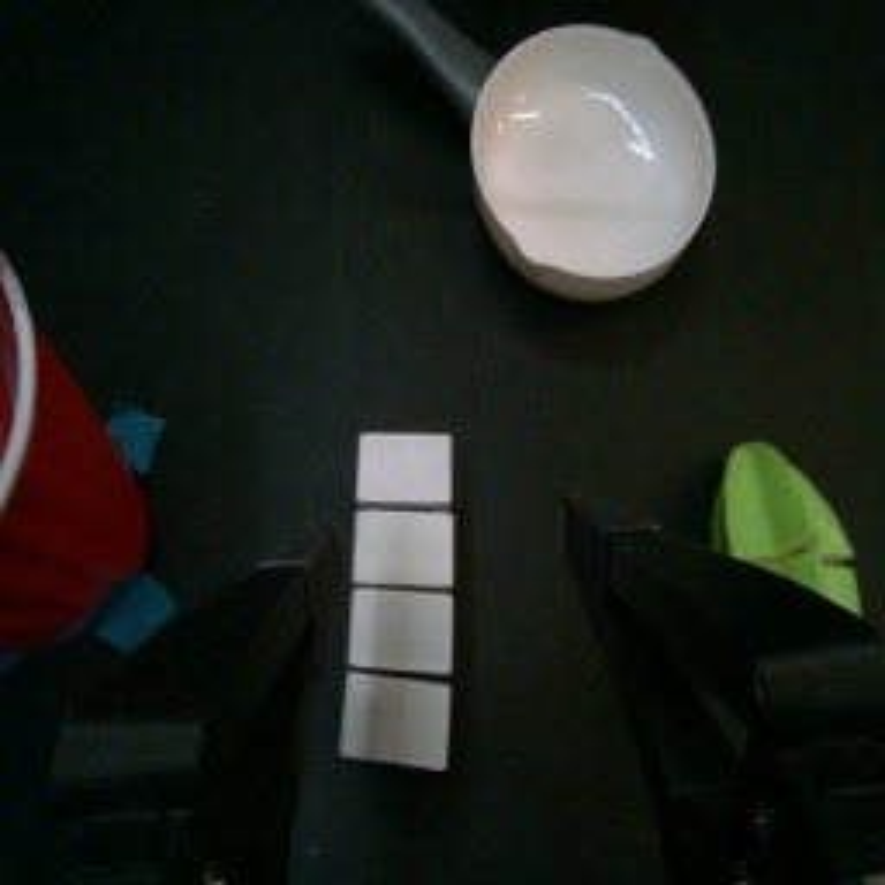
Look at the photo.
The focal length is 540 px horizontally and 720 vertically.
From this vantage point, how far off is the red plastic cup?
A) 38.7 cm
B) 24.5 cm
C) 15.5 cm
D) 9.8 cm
C
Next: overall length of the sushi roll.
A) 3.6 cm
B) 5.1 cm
A
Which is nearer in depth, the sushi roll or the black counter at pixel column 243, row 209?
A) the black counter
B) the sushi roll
B
